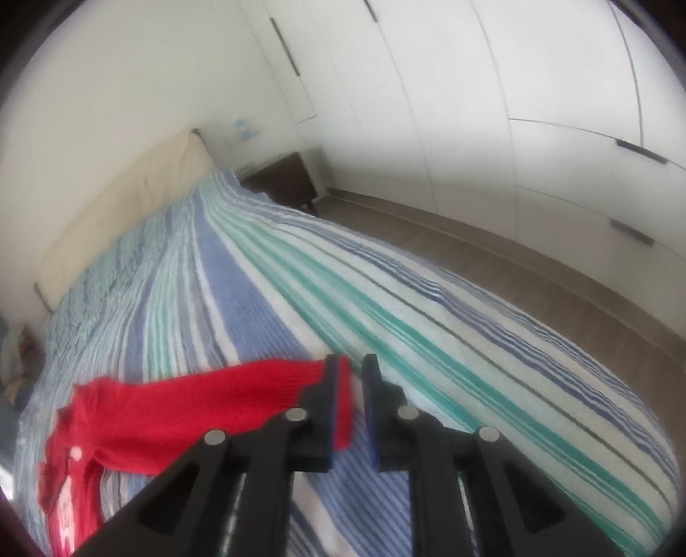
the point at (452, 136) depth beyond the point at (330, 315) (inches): 19.4
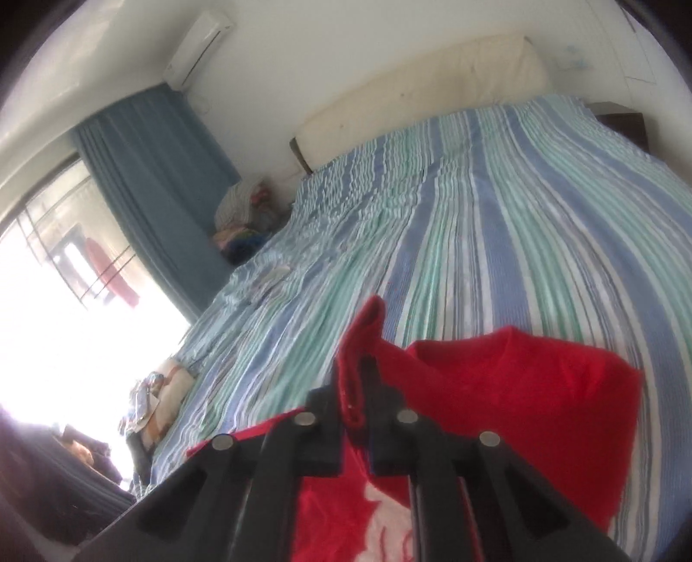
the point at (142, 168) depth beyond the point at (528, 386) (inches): 46.2
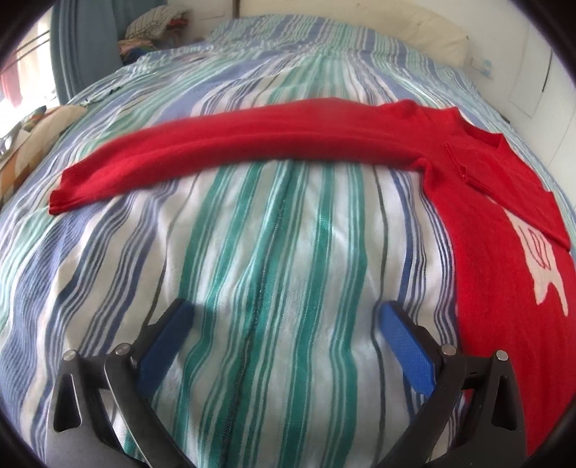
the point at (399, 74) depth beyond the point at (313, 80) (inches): 10.9
